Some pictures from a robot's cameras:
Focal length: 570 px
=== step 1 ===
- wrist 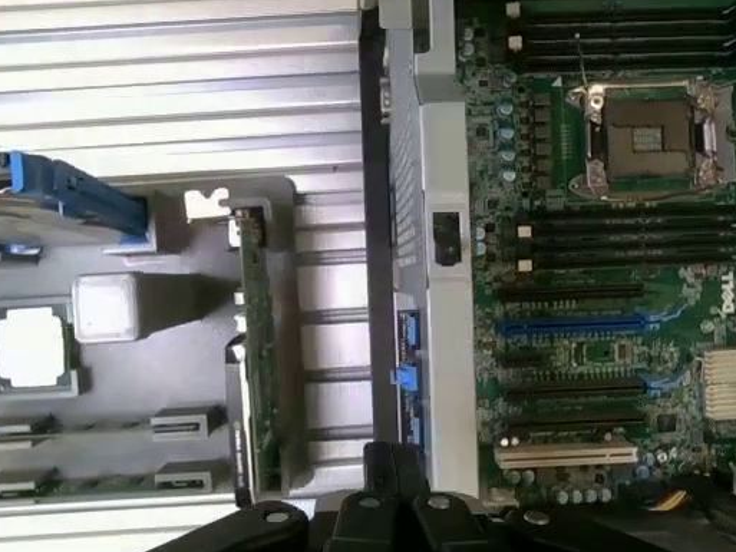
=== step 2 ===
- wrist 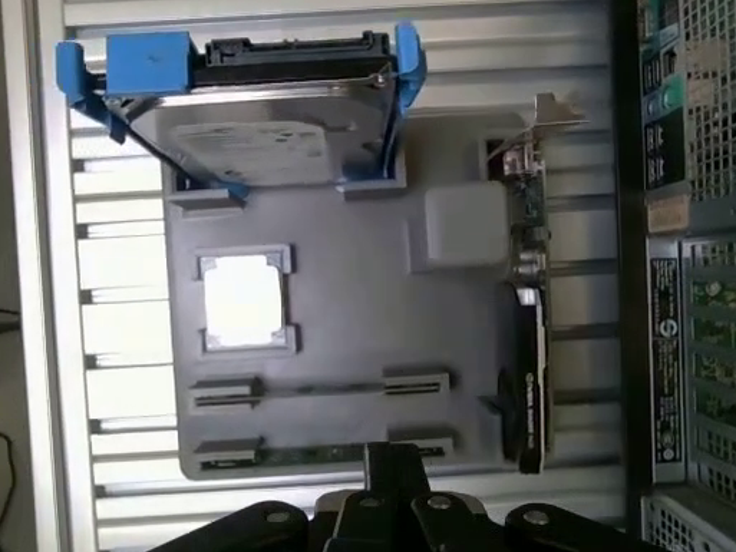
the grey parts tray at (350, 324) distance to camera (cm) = 33.2
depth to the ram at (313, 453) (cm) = 32.8
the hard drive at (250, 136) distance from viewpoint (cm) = 22.8
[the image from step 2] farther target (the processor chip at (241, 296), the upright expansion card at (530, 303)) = processor chip
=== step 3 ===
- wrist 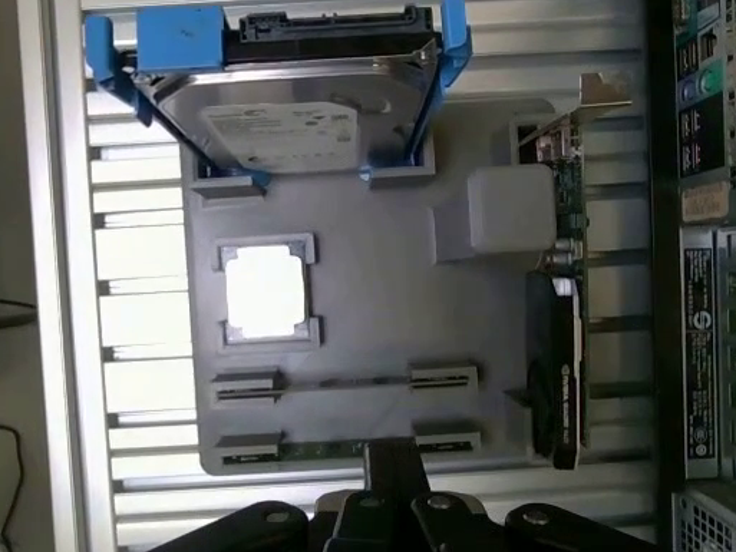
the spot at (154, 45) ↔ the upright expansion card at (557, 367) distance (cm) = 20.7
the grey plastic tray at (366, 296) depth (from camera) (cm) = 32.4
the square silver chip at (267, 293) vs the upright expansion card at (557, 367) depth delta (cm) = 5.2
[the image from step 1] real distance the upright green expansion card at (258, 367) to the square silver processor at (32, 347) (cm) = 15.8
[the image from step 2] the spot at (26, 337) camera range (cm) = 33.3
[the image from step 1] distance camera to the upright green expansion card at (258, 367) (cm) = 31.1
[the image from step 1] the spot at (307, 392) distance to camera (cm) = 37.6
